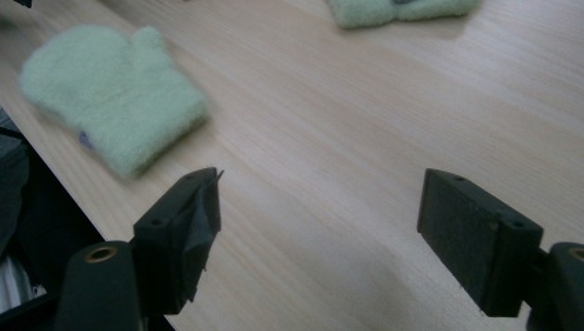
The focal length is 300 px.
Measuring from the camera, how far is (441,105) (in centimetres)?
15.8

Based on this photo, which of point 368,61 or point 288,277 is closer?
point 288,277

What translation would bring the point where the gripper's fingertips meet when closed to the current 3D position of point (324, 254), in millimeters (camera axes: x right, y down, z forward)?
(5, 32, 16)

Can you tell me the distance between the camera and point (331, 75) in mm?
177

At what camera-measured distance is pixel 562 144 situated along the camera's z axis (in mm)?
139

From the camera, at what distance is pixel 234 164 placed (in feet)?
0.511

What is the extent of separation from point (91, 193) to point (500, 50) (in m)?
0.242

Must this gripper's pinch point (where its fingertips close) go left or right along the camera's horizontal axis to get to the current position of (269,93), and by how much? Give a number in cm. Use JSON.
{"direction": "left", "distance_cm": 2.2}

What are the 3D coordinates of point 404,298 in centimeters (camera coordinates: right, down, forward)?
(4.4, 5.2, 11.7)

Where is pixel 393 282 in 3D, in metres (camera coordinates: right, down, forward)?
(0.041, 0.047, 0.120)

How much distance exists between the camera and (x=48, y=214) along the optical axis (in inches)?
9.49

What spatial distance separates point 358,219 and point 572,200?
9.0 centimetres

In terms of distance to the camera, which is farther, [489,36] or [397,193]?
[489,36]

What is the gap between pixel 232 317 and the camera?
0.121 m

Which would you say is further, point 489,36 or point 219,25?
point 219,25

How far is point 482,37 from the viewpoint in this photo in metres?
0.178

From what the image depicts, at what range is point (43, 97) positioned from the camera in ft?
0.645

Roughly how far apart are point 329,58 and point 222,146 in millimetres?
85

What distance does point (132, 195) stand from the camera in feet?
0.507

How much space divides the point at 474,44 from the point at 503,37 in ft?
0.058

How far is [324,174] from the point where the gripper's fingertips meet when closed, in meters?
0.035

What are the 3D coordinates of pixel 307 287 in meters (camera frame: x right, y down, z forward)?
(0.007, 0.050, 0.123)

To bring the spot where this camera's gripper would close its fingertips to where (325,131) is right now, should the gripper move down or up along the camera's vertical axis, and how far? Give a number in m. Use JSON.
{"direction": "up", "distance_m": 0.024}

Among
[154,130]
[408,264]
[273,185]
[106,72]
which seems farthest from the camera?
[106,72]

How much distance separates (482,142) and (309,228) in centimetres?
9.4

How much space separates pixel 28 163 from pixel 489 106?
354mm

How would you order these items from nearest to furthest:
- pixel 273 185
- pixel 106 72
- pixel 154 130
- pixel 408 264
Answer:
pixel 408 264 → pixel 273 185 → pixel 154 130 → pixel 106 72
